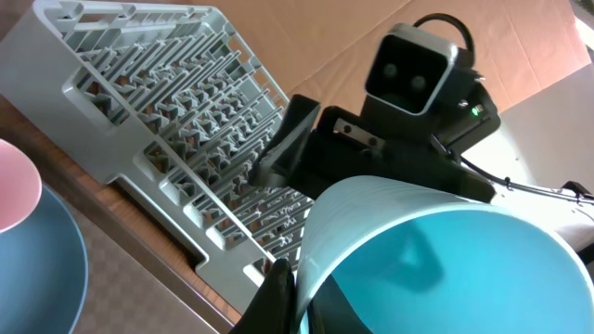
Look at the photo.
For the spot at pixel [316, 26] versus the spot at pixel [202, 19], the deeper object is the spot at pixel [316, 26].
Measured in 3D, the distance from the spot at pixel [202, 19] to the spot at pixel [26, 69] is forty-four centimetres.
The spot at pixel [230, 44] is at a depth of seventy-five centimetres.
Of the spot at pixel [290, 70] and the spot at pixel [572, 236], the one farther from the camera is the spot at pixel [290, 70].
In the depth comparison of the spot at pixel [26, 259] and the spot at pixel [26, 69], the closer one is the spot at pixel [26, 259].
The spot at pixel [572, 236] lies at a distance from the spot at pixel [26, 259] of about fifty-six centimetres.
